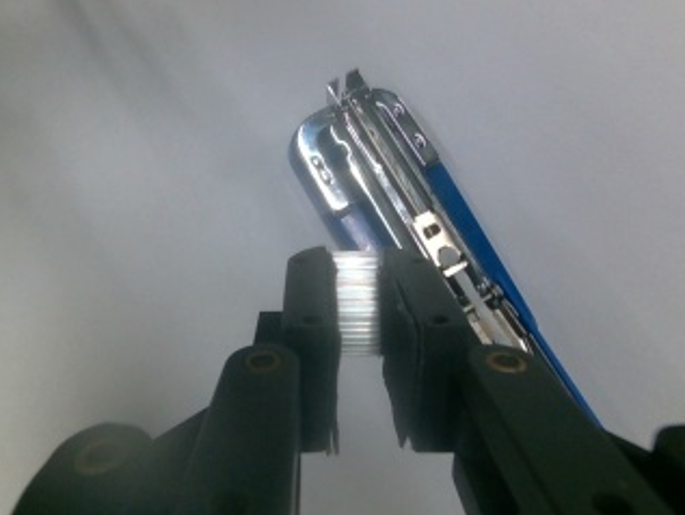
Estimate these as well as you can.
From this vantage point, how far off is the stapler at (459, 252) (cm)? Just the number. 17.8
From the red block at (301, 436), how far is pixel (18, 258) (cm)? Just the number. red block not visible
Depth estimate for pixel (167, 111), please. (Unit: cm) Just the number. 23.0
